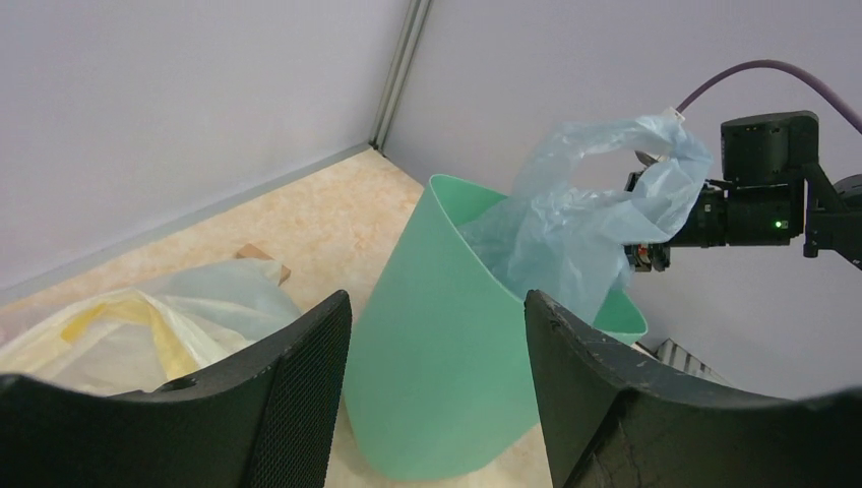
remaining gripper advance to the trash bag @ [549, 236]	135 mm
